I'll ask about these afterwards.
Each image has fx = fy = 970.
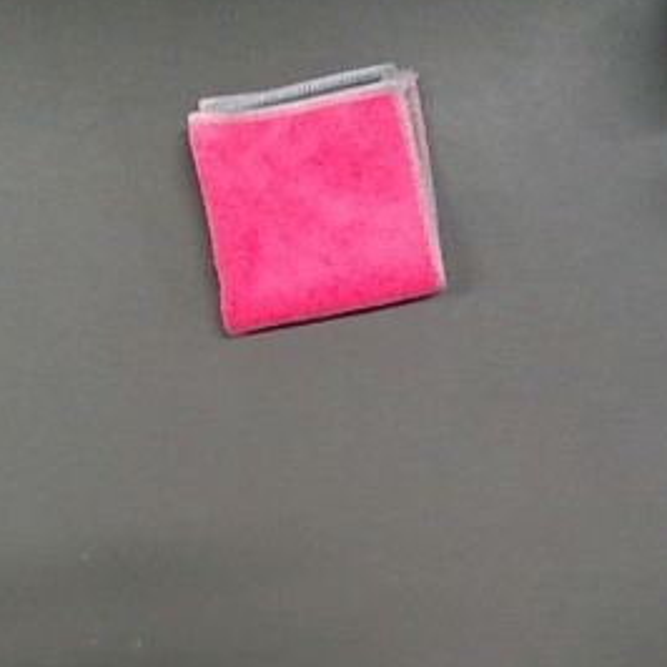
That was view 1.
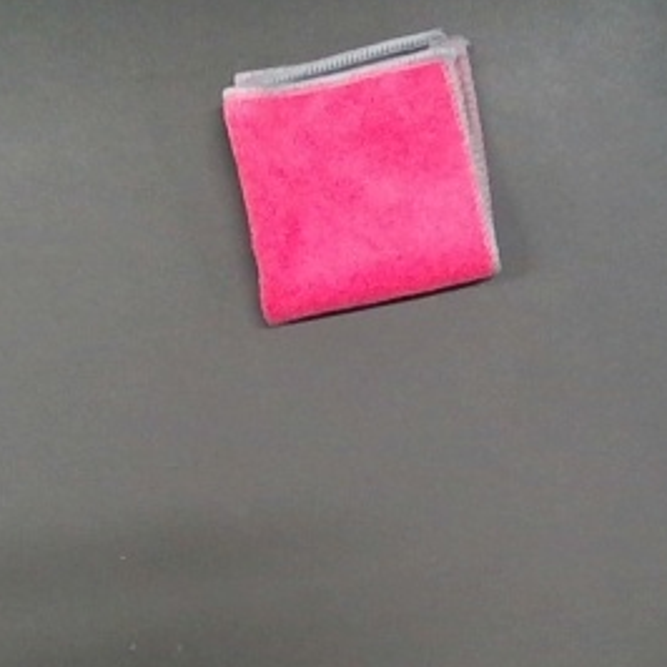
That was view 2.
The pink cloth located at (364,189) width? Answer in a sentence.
To fit around the pink cloth located at (364,189), the fingers should spread 11.8 cm.
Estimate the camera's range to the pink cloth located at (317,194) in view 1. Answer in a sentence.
The camera is separated from the pink cloth located at (317,194) in view 1 by 50.3 cm.
